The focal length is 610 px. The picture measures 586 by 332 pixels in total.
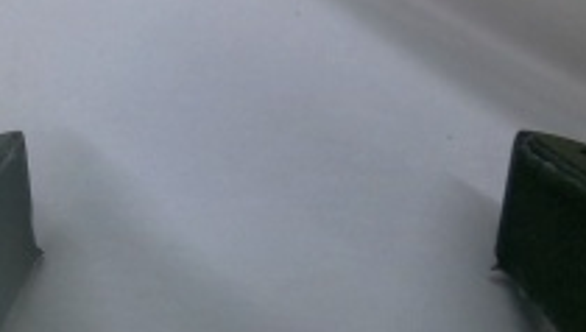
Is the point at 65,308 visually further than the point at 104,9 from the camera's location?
No

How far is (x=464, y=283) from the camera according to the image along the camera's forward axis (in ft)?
0.34

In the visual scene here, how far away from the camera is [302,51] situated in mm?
120

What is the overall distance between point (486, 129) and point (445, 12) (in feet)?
0.09

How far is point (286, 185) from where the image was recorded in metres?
0.11

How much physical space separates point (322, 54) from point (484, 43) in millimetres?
33

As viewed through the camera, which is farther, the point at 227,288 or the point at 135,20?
the point at 135,20

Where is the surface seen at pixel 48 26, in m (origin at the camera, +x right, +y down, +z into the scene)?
(-0.049, -0.028, 0.116)

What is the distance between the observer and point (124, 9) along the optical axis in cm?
12.0

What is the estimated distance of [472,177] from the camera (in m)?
0.11

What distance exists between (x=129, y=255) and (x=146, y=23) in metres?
0.05

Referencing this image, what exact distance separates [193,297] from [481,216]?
51 millimetres

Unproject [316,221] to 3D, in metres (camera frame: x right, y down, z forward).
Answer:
(0.004, 0.009, 0.105)

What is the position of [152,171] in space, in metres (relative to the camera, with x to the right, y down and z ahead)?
(-0.025, 0.001, 0.105)

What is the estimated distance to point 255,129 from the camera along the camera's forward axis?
11.2cm

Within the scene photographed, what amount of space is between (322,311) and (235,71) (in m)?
0.05

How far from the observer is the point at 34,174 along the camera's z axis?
0.10 metres

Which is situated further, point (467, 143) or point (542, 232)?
point (467, 143)

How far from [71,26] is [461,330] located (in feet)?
0.30

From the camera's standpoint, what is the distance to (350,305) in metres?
0.10

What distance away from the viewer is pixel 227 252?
101 mm
